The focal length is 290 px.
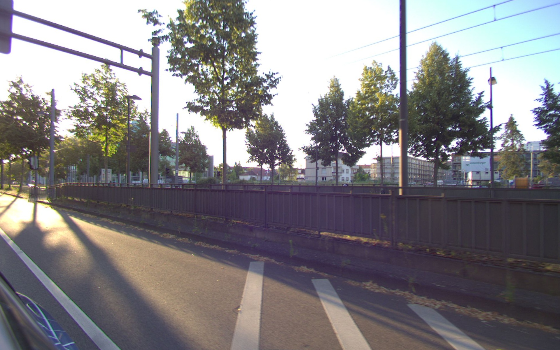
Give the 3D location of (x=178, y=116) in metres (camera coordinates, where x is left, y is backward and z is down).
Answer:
(10.79, -32.31, -6.17)

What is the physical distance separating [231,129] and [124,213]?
19.2 ft

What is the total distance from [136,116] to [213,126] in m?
8.54

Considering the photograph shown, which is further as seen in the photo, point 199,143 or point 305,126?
point 199,143

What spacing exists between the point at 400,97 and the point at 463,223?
2.06 meters

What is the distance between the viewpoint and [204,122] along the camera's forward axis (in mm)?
9342

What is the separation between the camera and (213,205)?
776cm

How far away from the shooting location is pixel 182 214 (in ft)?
30.6

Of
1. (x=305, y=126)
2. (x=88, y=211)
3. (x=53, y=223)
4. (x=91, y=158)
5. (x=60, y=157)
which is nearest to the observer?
(x=53, y=223)

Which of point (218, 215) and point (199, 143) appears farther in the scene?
point (199, 143)

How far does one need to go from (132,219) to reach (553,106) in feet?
86.3

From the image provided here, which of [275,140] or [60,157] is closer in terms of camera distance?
[275,140]

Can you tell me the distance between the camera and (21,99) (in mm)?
26763

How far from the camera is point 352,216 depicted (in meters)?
5.08

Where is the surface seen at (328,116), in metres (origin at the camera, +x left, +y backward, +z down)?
(-5.31, -29.00, -5.59)

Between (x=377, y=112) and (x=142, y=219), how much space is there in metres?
12.4

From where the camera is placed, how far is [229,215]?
726cm

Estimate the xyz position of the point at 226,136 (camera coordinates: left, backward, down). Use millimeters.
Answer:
(1415, -8331, -1056)

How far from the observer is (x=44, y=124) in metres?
27.5

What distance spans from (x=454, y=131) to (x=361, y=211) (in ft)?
72.5

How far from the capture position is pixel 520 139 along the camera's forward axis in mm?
75972

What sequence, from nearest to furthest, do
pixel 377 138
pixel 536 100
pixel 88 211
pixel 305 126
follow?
1. pixel 88 211
2. pixel 377 138
3. pixel 536 100
4. pixel 305 126

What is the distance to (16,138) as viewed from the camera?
1027 inches
